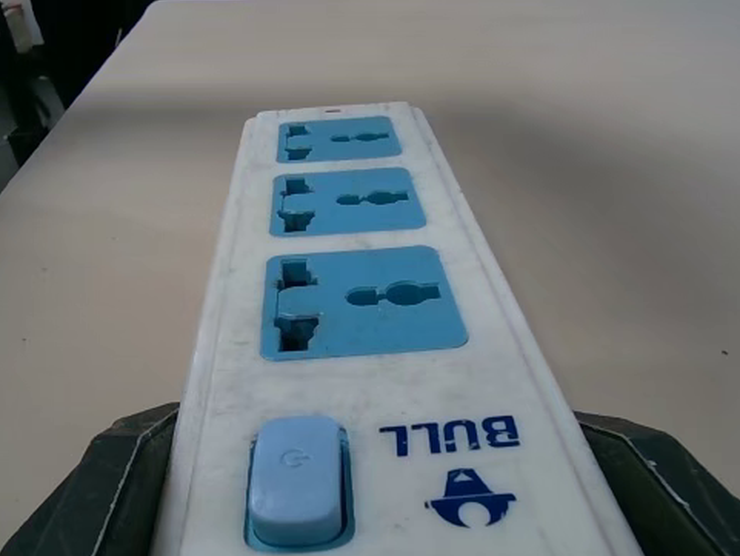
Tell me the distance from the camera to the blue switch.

I'd say 6.8 centimetres.

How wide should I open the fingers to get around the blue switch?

About 1.2 centimetres across.

